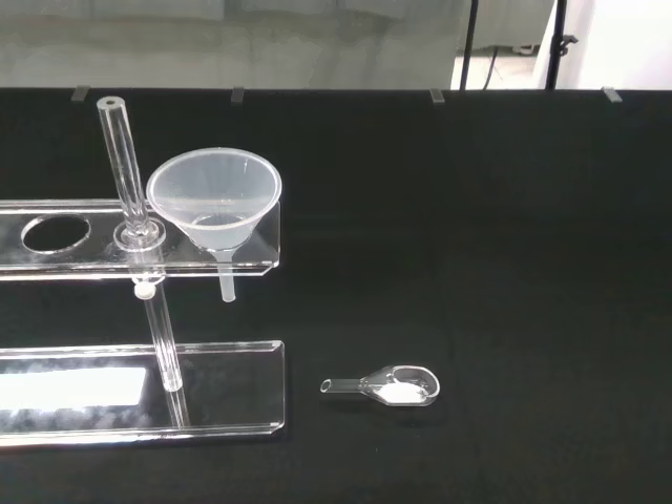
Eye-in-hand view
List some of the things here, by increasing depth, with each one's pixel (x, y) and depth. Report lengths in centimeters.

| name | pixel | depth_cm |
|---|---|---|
| clear acrylic funnel stand | [211, 212] | 46.6 |
| clear plastic funnel | [217, 197] | 47.1 |
| clear glass scoop | [399, 385] | 58.1 |
| black tripod | [560, 42] | 128.4 |

